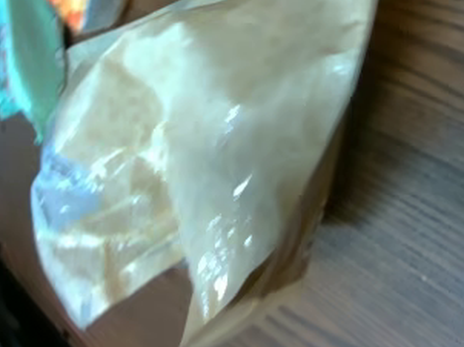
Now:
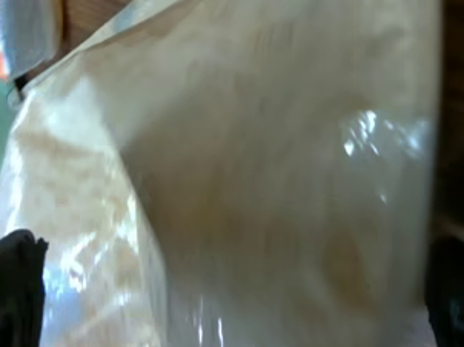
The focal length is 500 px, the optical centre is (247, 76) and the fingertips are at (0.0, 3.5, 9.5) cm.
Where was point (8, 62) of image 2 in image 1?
[85, 19]
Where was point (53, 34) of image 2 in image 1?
[117, 9]
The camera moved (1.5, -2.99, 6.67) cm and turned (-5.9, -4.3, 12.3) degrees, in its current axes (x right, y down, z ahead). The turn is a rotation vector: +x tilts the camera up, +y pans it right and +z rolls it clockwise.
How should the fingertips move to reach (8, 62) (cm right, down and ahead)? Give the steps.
Match in image 1: (85, 19)
Lens distortion: small
Without the rotation = (85, 19) rotated by (5.9, 4.3, -12.3) degrees = (110, 0)
Parallax in x = 110 − 8 = 102 px
Pixels from centre = 110 − 247 = -137 px
Depth = (focal length × move right − pixels from centre × move ahead) ÷ parallax = (500 × 1.5 − (-137) × 6.67) ÷ 102 = (750 − (-913.79)) ÷ 102 = 1663.79 ÷ 102 = 16.3 cm
Right of the camera = (x − centre x) × depth ÷ focal length = (8 − 247) × 16.3 ÷ 500 = -7.8 cm
Down from the camera = (y − centre y) × depth ÷ focal length = (62 − 76) × 16.3 ÷ 500 = -0.5 cm
From the fingertips = (right, down, depth) − fingertips = (-7.8, -0.5, 16.3) − (0.0, 3.5, 9.5) = (-7.8, -4.0, 6.8) cm
Between the fingers? no
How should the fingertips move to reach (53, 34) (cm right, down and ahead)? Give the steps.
Match in image 1: (117, 9)
Lens distortion: small
Without the rotation = (117, 9) rotated by (5.9, 4.3, -12.3) degrees = (138, -17)
Parallax in x = 138 − 53 = 85 px
Pixels from centre = 138 − 247 = -109 px
Depth = (focal length × move right − pixels from centre × move ahead) ÷ parallax = (500 × 1.5 − (-109) × 6.67) ÷ 85 = (750 − (-727.03)) ÷ 85 = 1477.03 ÷ 85 = 17.4 cm
Right of the camera = (x − centre x) × depth ÷ focal length = (53 − 247) × 17.4 ÷ 500 = -6.8 cm
Down from the camera = (y − centre y) × depth ÷ focal length = (34 − 76) × 17.4 ÷ 500 = -1.5 cm
From the fingertips = (right, down, depth) − fingertips = (-6.8, -1.5, 17.4) − (0.0, 3.5, 9.5) = (-6.8, -5.0, 7.9) cm
Between the fingers? no
